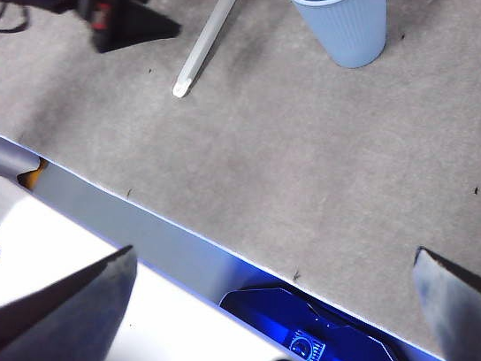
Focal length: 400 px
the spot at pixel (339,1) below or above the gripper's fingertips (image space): above
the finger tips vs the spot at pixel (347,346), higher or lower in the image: higher
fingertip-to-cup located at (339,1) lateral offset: right: 1.8 inches
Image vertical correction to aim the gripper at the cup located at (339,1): up
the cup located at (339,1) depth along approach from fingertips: 8.0 inches
